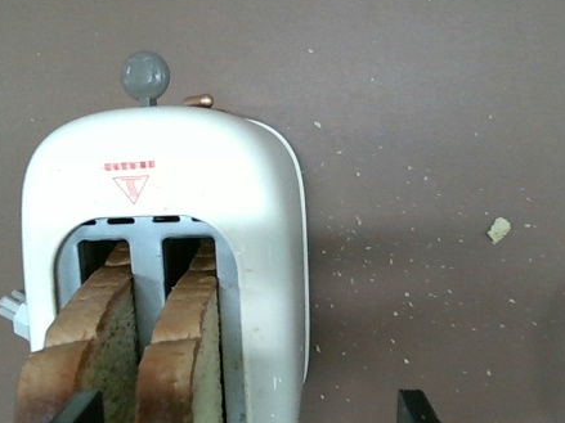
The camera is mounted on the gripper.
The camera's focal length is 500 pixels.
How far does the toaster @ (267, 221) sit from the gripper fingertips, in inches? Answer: Estimated at 3.5 inches.
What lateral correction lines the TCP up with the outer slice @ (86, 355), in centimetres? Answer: Roughly 6.2 centimetres to the left for the outer slice @ (86, 355).
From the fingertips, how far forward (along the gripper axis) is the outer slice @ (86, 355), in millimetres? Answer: Still 19 millimetres.
